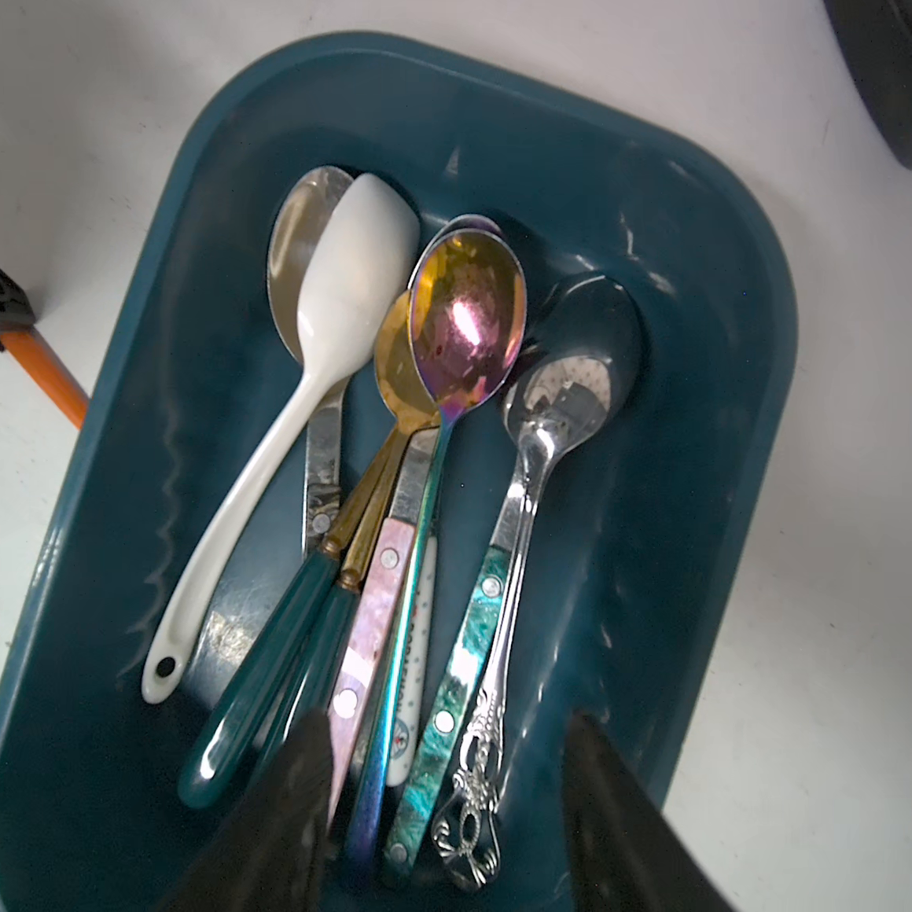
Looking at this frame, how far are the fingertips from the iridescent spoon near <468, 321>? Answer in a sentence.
From the end effector fingertips to the iridescent spoon near <468, 321> it is 116 millimeters.

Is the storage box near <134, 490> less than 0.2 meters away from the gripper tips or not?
yep

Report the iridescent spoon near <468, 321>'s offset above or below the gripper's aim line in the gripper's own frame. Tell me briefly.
Shift 43 millimeters up.

